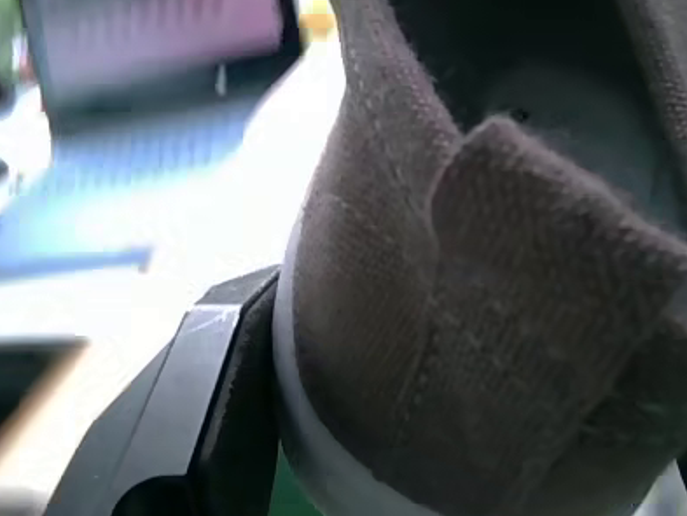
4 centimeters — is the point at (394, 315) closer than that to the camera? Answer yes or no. No.
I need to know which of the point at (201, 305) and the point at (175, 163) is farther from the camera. The point at (175, 163).
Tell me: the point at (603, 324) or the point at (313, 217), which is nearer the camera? The point at (603, 324).
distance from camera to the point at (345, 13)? About 7.2 centimeters.
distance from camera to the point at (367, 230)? About 6.5 centimeters.
